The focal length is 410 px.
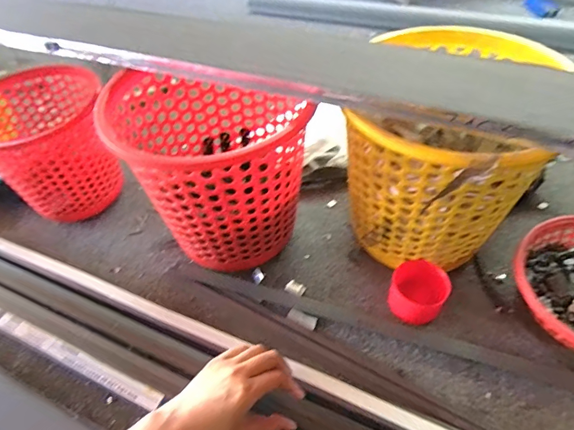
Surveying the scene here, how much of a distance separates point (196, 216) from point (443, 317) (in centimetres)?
33.7

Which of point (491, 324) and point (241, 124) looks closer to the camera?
point (491, 324)

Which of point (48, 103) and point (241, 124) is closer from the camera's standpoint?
point (241, 124)

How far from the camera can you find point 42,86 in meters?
0.668

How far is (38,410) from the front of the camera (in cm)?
48.0

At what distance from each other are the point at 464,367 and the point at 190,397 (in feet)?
1.034

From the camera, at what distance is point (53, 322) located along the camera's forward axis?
1.794 feet

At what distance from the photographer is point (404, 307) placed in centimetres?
52.4

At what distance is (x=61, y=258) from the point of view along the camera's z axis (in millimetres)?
636

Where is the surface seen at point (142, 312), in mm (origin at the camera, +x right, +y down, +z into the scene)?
(-195, 132, 539)

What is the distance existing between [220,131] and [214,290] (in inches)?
9.81

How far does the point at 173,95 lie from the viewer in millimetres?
569

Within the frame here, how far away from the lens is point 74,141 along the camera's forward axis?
56.4cm

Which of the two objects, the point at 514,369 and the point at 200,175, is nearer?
the point at 200,175

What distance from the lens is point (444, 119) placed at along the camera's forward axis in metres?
0.376

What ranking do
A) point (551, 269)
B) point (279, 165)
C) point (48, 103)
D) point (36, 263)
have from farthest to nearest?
point (48, 103)
point (36, 263)
point (551, 269)
point (279, 165)

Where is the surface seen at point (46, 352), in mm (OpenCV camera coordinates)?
(-317, 181, 522)

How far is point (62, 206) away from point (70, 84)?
206 mm

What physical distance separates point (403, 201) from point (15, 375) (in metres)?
0.552

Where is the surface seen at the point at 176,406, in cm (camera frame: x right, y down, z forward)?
(-11.3, 19.5, 40.9)

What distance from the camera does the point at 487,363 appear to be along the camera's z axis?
1.607ft

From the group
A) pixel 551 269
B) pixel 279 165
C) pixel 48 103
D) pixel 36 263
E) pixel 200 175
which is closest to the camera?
pixel 200 175

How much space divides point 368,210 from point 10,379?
523 mm
